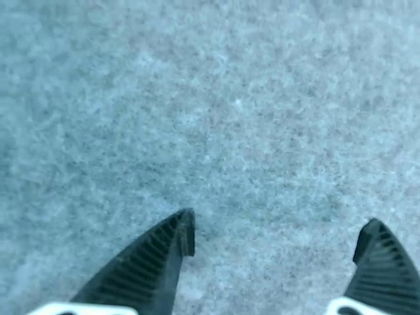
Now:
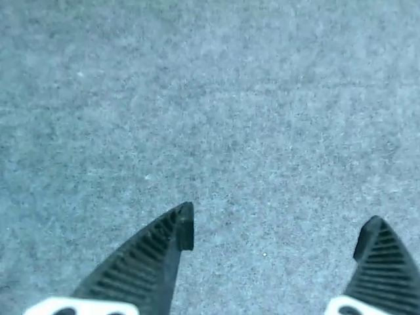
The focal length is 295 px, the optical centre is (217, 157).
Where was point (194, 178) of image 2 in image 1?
[300, 134]
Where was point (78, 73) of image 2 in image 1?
out of view
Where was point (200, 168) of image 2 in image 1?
[315, 120]
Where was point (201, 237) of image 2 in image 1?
[279, 228]
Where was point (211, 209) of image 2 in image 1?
[309, 190]
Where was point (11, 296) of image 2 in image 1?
out of view
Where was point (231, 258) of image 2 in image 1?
[312, 274]
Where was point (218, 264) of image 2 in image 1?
[291, 275]
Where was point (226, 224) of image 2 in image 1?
[322, 220]
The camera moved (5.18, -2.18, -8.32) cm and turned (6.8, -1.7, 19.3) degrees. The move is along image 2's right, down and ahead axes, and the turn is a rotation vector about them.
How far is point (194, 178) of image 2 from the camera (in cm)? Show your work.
In image 1: (300, 134)
Lens distortion: small
With the camera's turn undone = (300, 134) rotated by (-6.8, 1.7, -19.3) degrees = (302, 141)
Disparity in x = 302 - 194 = 108 px
Pixels from centre = 302 - 217 = 85 px
Depth = (focal length * move right - pixels from centre * move ahead) / disparity = (295 * 5.18 - 85 * (-8.32)) / 108 = (1528.1 - (-707.2)) / 108 = 2235.3 / 108 = 20.7 cm
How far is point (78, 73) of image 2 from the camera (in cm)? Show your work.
In image 1: out of view, so can't triangulate
Depth by eye ≈ 20.4 cm
